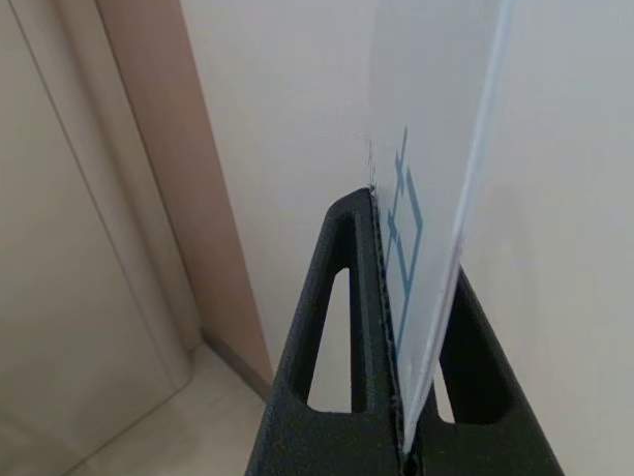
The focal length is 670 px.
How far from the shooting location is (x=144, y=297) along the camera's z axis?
104.7 cm

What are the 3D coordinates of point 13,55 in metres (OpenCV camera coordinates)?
(-0.349, -0.209, 0.765)

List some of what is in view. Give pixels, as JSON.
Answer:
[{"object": "sign", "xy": [442, 83]}]

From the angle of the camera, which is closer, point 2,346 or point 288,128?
point 288,128

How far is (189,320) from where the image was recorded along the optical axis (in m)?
1.158

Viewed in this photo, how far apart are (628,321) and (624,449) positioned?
0.121 meters

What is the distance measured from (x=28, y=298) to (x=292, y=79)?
0.597 m

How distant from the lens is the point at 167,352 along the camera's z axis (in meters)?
1.132

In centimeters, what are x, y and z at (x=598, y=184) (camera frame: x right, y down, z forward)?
(14.3, -2.7, 34.0)

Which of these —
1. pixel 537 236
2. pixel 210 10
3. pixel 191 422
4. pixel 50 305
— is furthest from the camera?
pixel 191 422

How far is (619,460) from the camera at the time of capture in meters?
0.458

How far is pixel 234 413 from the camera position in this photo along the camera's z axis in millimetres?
1122

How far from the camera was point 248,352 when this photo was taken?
112.2cm

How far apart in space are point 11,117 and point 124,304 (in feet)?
1.134

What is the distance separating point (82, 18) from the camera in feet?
2.663

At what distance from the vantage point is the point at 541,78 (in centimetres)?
33.0

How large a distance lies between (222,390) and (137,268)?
0.283 m

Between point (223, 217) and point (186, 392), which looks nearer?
point (223, 217)
